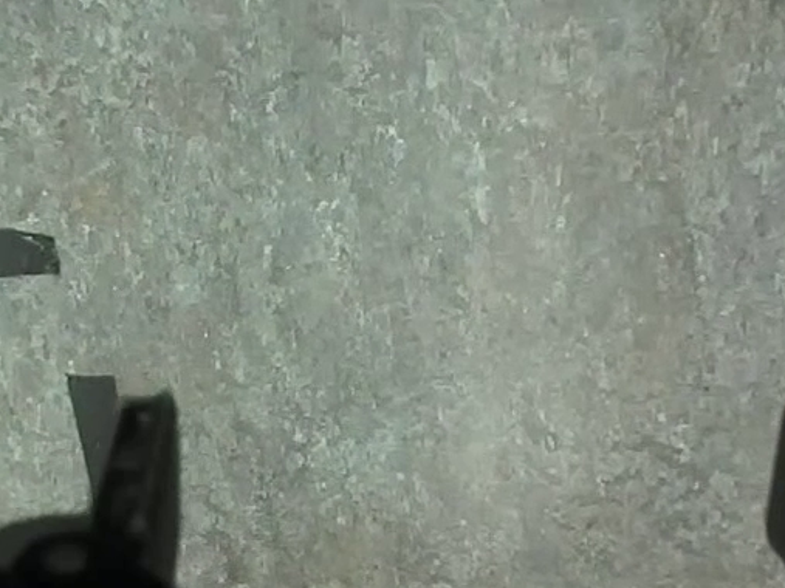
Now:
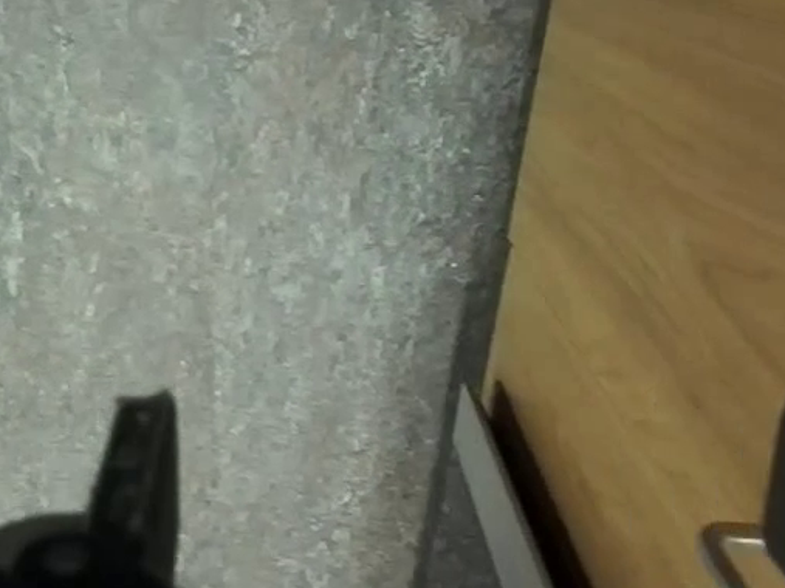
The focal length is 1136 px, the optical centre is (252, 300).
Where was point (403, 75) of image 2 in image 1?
out of view
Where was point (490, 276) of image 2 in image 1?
out of view
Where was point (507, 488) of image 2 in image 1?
out of view
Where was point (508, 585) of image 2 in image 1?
out of view
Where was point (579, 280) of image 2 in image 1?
out of view
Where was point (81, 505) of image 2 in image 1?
[575, 411]
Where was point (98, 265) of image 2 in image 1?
[561, 177]
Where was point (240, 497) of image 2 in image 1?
[740, 378]
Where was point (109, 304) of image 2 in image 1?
[577, 212]
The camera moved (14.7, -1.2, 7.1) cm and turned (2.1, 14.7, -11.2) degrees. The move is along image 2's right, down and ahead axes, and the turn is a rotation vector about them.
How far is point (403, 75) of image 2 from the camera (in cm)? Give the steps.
In image 1: out of view, so can't triangulate
Depth by eye ~ 86.4 cm
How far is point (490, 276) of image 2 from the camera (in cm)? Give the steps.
In image 1: out of view, so can't triangulate
Depth by eye ~ 92.3 cm
